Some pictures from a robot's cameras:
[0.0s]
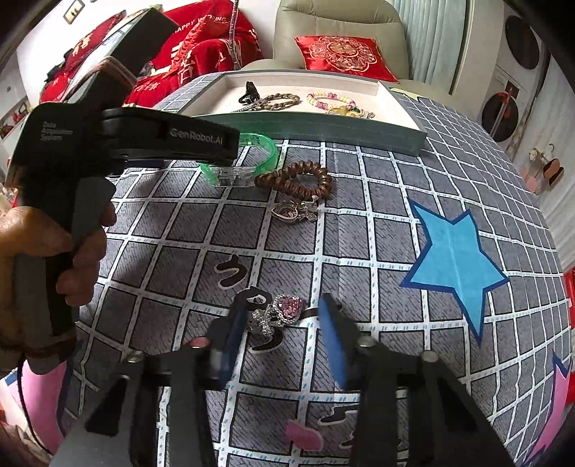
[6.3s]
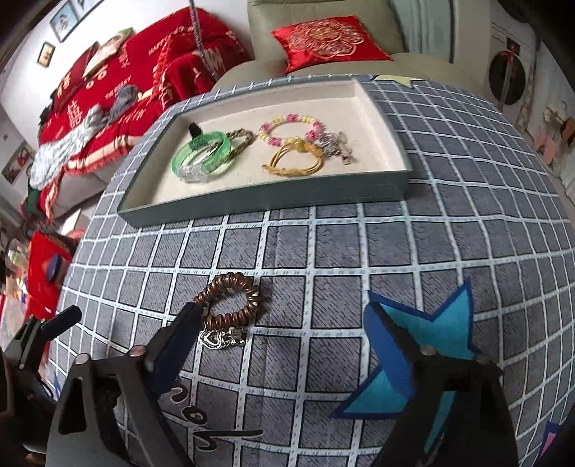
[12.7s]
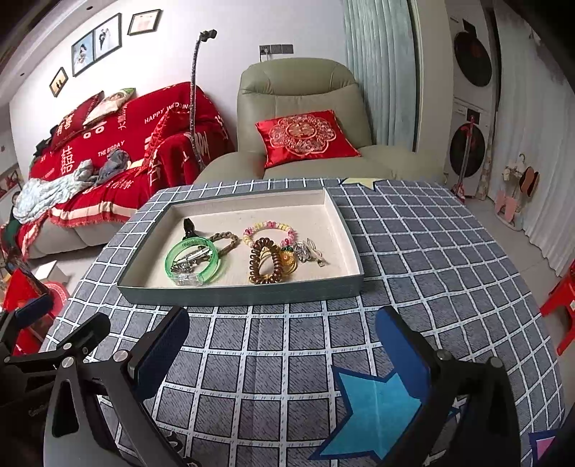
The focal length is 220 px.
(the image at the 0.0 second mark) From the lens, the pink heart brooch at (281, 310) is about 11.8cm away.
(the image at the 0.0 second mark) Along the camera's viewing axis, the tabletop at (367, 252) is 14.5cm out.
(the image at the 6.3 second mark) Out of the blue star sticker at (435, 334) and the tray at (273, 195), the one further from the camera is the tray.
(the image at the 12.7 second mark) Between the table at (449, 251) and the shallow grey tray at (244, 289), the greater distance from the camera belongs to the table.
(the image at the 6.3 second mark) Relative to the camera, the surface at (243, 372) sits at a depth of 13.0cm.
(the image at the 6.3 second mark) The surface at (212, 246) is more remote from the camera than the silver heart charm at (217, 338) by 4.3cm.
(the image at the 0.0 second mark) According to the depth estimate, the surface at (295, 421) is 9.1cm from the camera.
